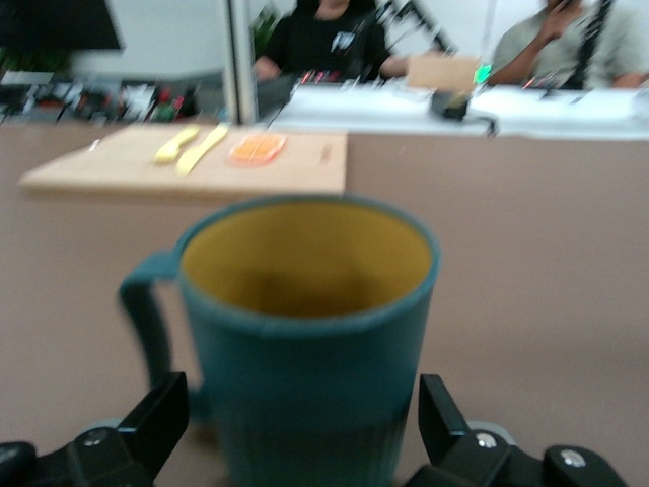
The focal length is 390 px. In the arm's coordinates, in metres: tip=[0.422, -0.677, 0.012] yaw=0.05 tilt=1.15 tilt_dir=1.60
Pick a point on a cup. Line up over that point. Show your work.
Cup: pixel (305, 288)
Where the gripper would land: (303, 420)
Offset right in the image ~ 0.000 m
Offset up in the image ~ 0.026 m
Image right, in the arm's axes = (cos(yaw), sin(yaw)) = (cos(0.05), sin(0.05)) = (0.999, 0.050)
Image up, in the arm's axes = (-sin(yaw), cos(yaw)) = (-0.050, 0.999)
Move = offset right * image right + offset up * image up = 0.000 * (0.999, 0.050) + 0.026 * (-0.050, 0.999) = (-0.001, 0.026) m
Goal = tip + move = (0.422, -0.677) + (-0.001, 0.026) = (0.421, -0.651) m
Distance to move = sqrt((-0.001)**2 + 0.026**2) = 0.026 m
Lined up before moving (within 0.02 m)? 0.026 >= 0.02, so no
